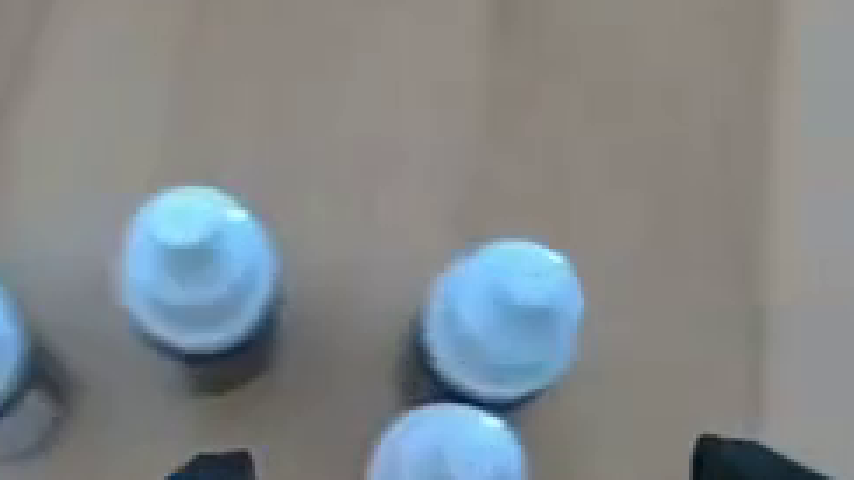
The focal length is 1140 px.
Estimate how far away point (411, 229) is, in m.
0.169
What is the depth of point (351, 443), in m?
0.159
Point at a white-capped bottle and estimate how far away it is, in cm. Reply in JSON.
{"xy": [201, 275], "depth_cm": 12.3}
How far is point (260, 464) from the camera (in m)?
0.158
